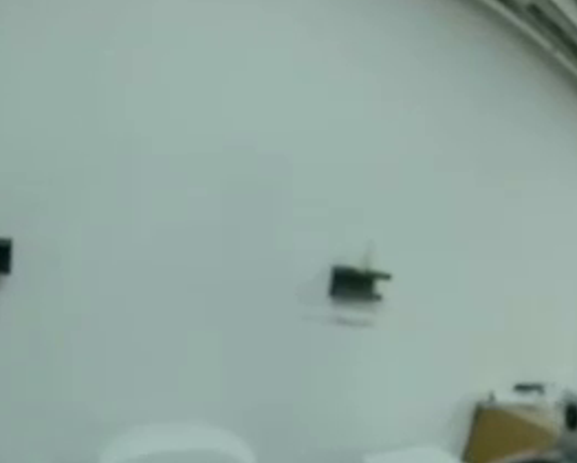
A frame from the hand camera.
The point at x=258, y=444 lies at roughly 0.93m from the camera.
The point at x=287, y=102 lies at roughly 1.06m from the camera.
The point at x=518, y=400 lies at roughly 1.28m from the camera.
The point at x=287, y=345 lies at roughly 1.00m from the camera.
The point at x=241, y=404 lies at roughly 0.92m from the camera.
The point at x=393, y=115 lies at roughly 1.22m from the camera.
